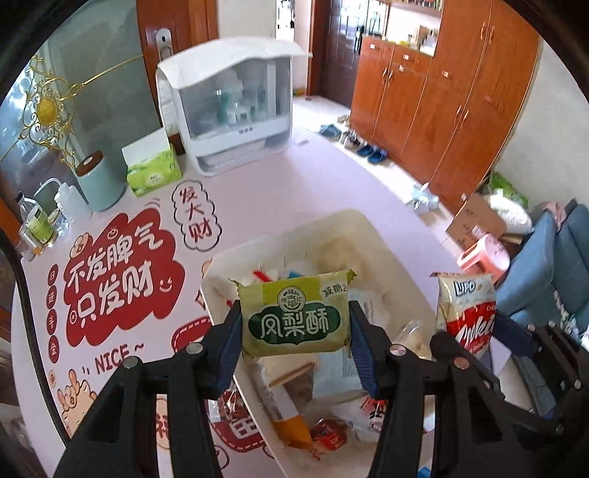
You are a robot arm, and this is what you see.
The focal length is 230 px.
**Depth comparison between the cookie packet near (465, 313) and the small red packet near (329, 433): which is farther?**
small red packet

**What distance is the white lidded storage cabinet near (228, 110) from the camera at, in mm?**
387

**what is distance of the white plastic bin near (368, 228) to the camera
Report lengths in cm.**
31.3

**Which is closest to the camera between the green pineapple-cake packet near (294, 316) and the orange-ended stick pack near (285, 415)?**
green pineapple-cake packet

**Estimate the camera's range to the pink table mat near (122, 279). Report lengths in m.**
0.336

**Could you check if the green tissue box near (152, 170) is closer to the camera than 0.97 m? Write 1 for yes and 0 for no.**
1

